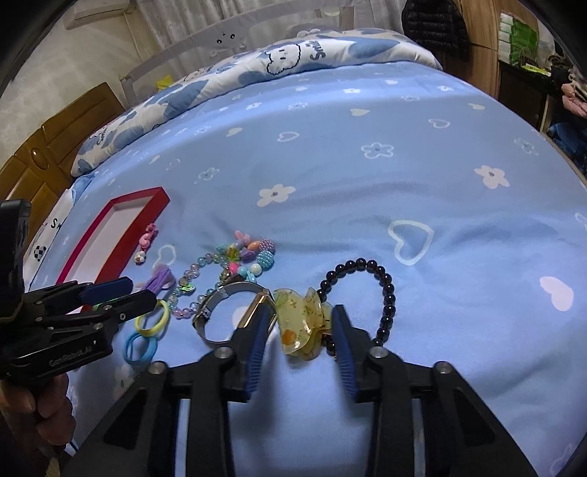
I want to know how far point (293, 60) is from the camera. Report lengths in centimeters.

65.1

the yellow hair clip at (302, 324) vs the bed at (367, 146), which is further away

bed

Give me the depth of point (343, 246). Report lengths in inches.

6.8

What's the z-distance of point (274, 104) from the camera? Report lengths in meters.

0.451

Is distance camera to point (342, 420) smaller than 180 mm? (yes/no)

Yes

